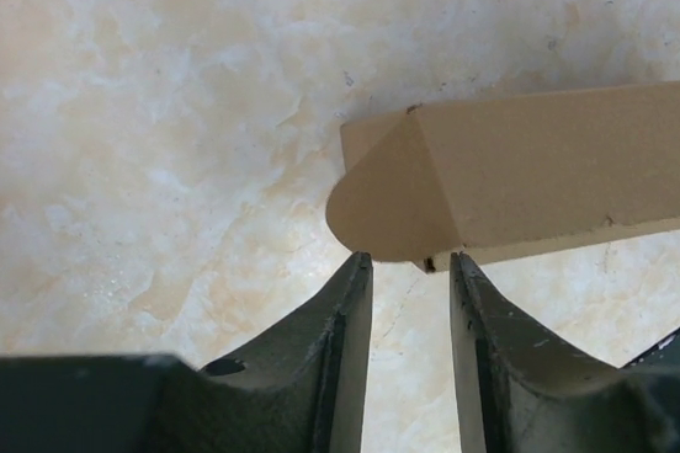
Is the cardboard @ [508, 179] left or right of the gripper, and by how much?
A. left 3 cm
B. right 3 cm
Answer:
B
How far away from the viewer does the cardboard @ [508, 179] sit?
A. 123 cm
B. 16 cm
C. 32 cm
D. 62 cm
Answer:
B
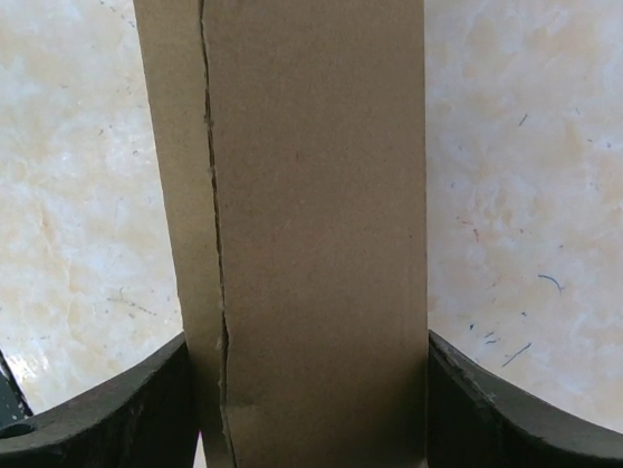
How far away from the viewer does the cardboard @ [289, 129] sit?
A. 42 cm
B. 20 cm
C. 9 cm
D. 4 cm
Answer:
C
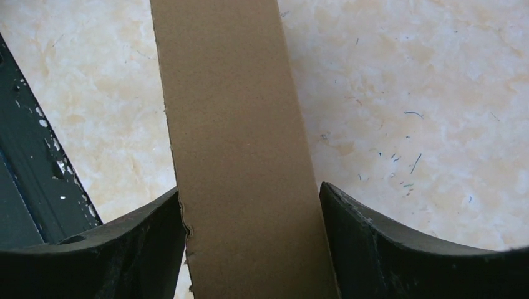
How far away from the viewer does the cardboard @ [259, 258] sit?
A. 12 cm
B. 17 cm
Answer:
A
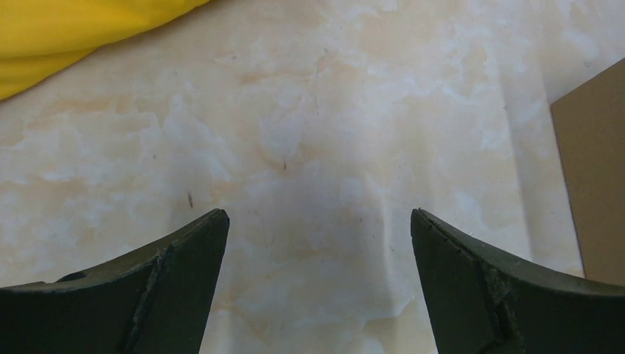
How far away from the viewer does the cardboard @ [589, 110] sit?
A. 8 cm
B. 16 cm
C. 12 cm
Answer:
B
